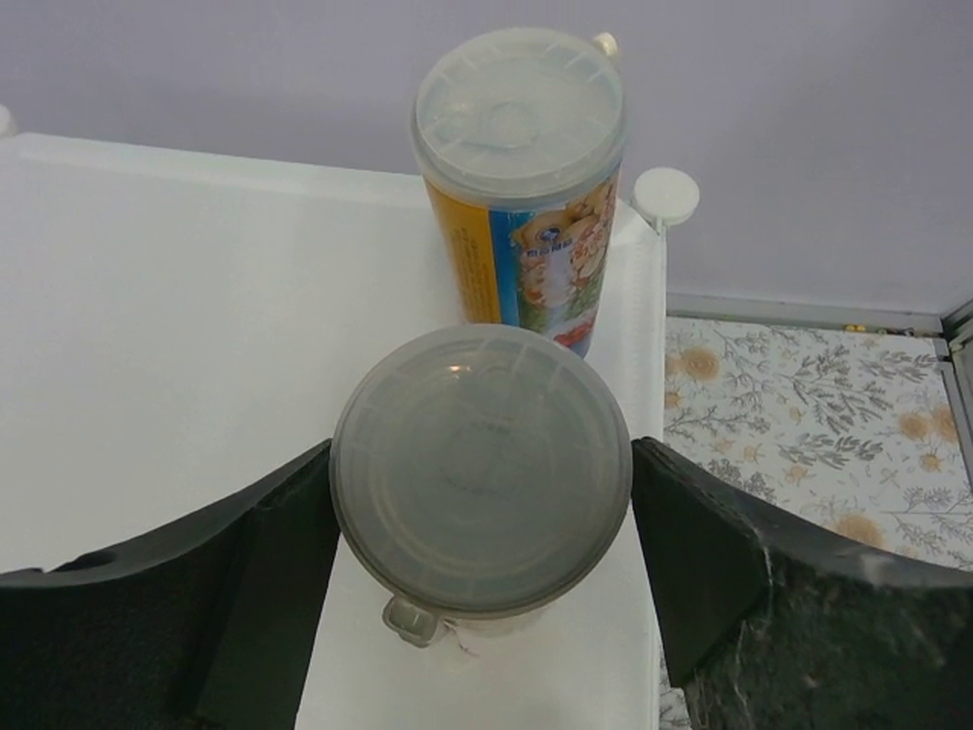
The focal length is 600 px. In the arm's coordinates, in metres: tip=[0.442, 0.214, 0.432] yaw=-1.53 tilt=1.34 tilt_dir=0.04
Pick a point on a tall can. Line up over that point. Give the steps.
Tall can: pixel (519, 114)
Where the gripper would land: (489, 446)
Offset right in the picture ≈ 0.009 m
Offset up in the picture ≈ 0.092 m
Picture right, in the arm's axes = (cos(yaw), sin(yaw)) = (cos(-1.53), sin(-1.53)) = (0.041, -0.999)
Picture up, in the arm's axes = (-sin(yaw), cos(yaw)) = (0.999, 0.041)
Move = offset right * picture right + offset up * picture up = 0.009 * (0.041, -0.999) + 0.092 * (0.999, 0.041) = (0.092, -0.005) m
New position = tip + move = (0.442, 0.214) + (0.092, -0.005) = (0.534, 0.209) m
Length of the move = sqrt(0.092^2 + (-0.005)^2) = 0.092 m
Lined up to begin with (within 0.02 m)? 0.092 >= 0.02, so no
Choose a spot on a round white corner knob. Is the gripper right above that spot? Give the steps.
Round white corner knob: pixel (666, 193)
Where the gripper would land: (489, 446)
Offset right in the picture ≈ 0.096 m
Offset up in the picture ≈ 0.182 m
Picture right, in the arm's axes = (cos(yaw), sin(yaw)) = (cos(-1.53), sin(-1.53)) = (0.041, -0.999)
Picture up, in the arm's axes = (-sin(yaw), cos(yaw)) = (0.999, 0.041)
Move = offset right * picture right + offset up * picture up = 0.096 * (0.041, -0.999) + 0.182 * (0.999, 0.041) = (0.186, -0.088) m
New position = tip + move = (0.442, 0.214) + (0.186, -0.088) = (0.628, 0.126) m
Length of the move = sqrt(0.186^2 + (-0.088)^2) = 0.206 m
Lined up (within 0.02 m)? 0.206 >= 0.02, so no
